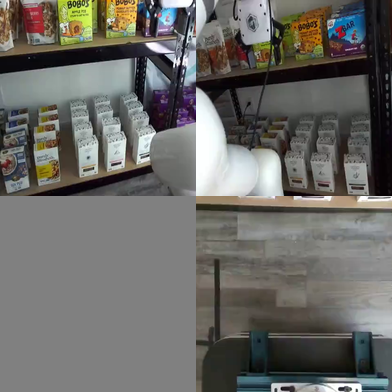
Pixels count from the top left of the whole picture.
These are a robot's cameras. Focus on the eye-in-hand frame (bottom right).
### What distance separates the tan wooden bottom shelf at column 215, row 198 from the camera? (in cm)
Looks like 92.4 cm.

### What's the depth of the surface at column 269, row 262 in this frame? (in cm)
99.2 cm from the camera.

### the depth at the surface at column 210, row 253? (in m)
The depth is 0.995 m.

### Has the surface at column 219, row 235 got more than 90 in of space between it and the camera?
no

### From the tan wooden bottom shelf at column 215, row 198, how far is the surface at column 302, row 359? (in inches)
23.7 in

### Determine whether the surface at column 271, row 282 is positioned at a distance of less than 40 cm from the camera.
no

